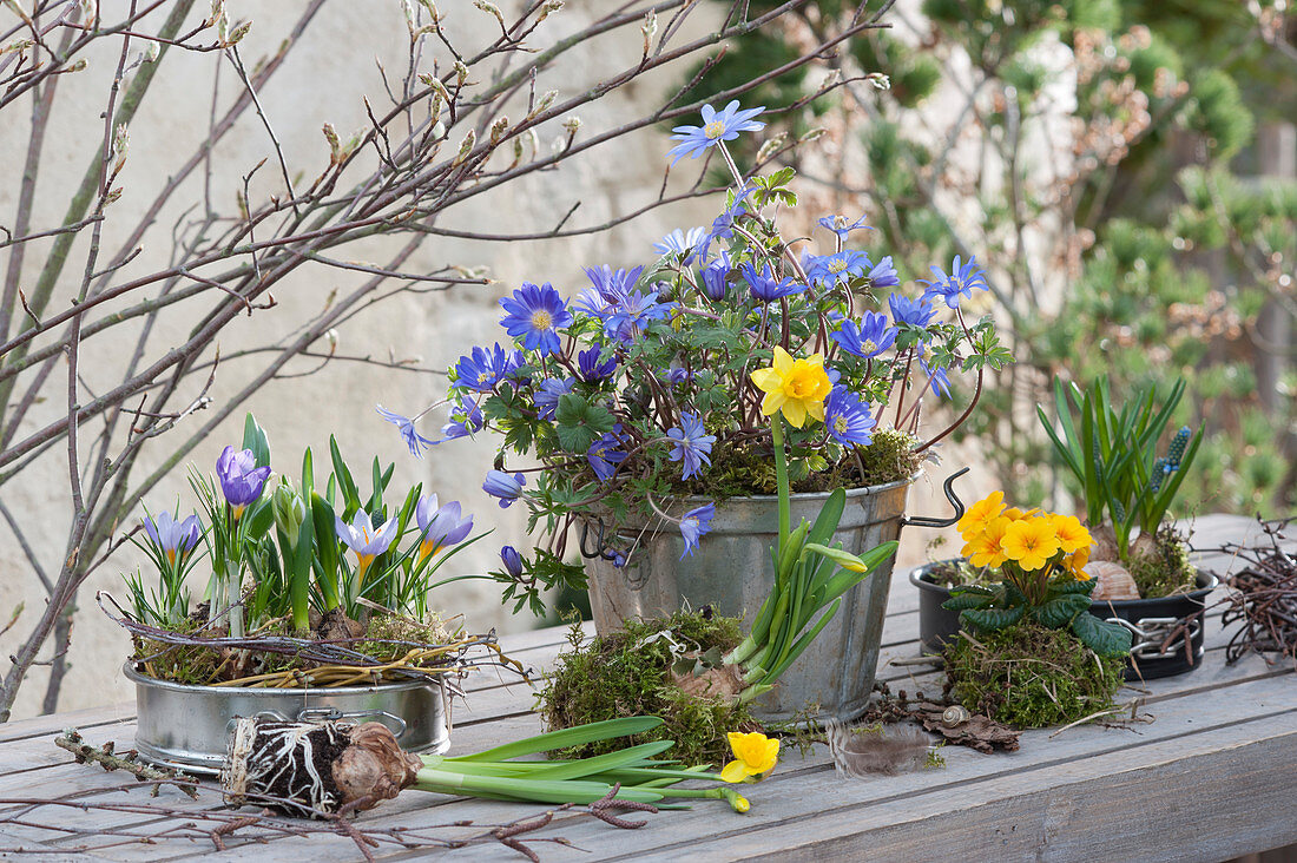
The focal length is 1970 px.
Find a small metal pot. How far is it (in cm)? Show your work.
Position in the image: (217, 707)
Endpoints: (139, 720), (448, 707)
Apparent span = √((448 − 139)² + (720 − 707)²) = 309 px
Real span ≈ 18.0 cm
Distance from the camera = focal length × real span / apparent span = 1970 × 18.0 / 309 = 114.8 cm
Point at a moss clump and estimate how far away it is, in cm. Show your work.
Position in the image: (646, 686)
Endpoints: (550, 684), (744, 707)
Apparent span = √((744 − 550)² + (707 − 684)²) = 195 px
Real span ≈ 11.4 cm
Distance from the camera = focal length × real span / apparent span = 1970 × 11.4 / 195 = 115.2 cm
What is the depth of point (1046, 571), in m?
1.26
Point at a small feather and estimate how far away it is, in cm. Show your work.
Position in the image: (877, 750)
Endpoints: (829, 749), (928, 750)
Apparent span = √((928 − 829)² + (750 − 749)²) = 99 px
Real span ≈ 5.8 cm
Distance from the camera = focal length × real span / apparent span = 1970 × 5.8 / 99 = 115.4 cm
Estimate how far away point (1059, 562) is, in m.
1.26
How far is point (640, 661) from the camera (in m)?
1.14
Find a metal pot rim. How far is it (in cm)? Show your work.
Position in the image: (270, 690)
Endpoints: (127, 679), (436, 684)
Apparent span = √((436 − 127)² + (684 − 679)²) = 309 px
Real span ≈ 17.6 cm
Distance from the camera = focal length × real span / apparent span = 1970 × 17.6 / 309 = 112.2 cm
